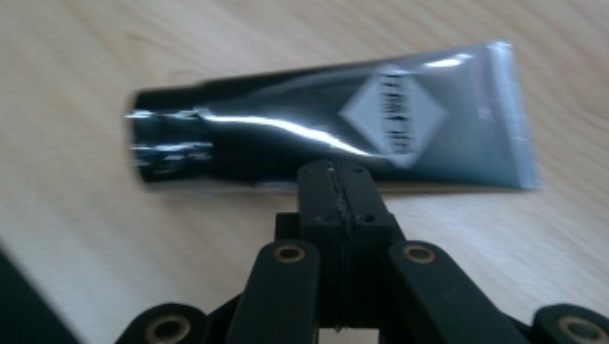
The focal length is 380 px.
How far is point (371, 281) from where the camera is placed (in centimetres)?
7.7

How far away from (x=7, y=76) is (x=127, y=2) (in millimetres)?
64

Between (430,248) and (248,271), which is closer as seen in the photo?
(430,248)

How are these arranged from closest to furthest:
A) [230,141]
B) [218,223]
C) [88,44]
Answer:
[230,141], [218,223], [88,44]

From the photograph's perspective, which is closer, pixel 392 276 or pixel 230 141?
pixel 392 276

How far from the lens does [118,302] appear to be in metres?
0.15

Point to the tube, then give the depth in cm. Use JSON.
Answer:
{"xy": [339, 132], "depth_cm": 13.1}

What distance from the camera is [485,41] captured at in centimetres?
16.2

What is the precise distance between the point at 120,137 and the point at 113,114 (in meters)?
0.01

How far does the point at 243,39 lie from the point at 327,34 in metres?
0.04

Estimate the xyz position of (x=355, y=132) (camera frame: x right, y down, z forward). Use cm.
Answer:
(1.7, -1.4, 13.2)

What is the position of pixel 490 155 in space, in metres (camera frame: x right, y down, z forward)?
(0.069, -0.006, 0.142)

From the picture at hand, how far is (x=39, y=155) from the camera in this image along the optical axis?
162 mm

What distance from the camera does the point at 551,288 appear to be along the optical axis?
5.56 inches

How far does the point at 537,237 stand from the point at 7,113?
8.99 inches

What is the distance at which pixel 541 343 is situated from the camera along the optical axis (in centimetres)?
5.6

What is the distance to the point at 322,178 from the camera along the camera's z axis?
3.77 inches

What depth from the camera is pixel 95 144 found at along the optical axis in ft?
0.53
